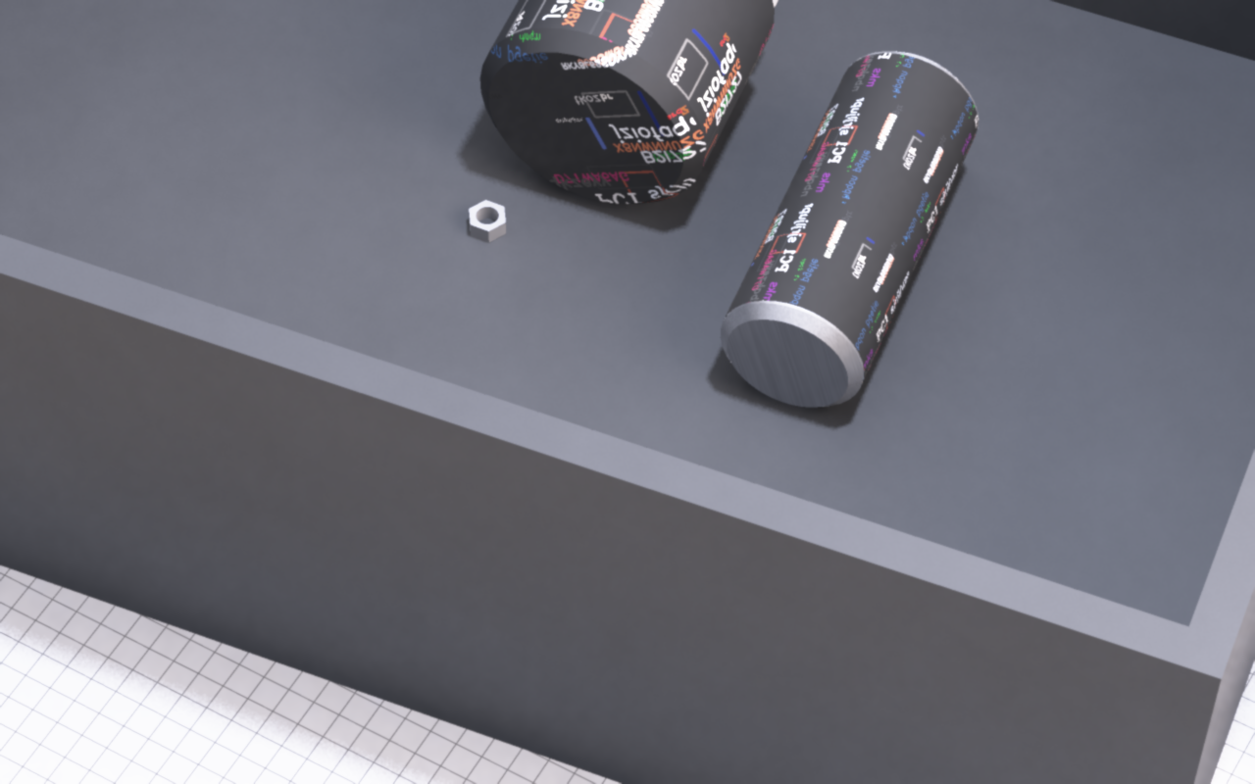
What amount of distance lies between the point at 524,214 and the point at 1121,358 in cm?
22.4

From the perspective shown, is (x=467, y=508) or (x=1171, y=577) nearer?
(x=467, y=508)

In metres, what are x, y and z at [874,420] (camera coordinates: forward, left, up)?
(1.309, -0.087, -0.010)

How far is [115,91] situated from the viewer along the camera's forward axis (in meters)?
1.397

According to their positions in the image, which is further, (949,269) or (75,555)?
(949,269)

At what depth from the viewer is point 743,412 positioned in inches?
51.60

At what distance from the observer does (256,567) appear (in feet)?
3.956

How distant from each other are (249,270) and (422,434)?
10.05 inches

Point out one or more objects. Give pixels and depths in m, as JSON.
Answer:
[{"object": "nut", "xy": [487, 213], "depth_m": 1.360}]

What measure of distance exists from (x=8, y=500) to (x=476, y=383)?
177mm

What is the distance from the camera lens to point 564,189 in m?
1.371

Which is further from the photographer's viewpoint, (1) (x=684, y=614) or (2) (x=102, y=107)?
(2) (x=102, y=107)

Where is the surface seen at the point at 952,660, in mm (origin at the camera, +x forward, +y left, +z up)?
(1092, -96, -79)

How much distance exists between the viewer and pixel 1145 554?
1276mm

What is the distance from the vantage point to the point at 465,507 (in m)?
1.130

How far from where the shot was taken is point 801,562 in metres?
1.083

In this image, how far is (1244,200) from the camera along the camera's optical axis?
54.05 inches

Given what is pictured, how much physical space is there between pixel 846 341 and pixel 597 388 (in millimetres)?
97
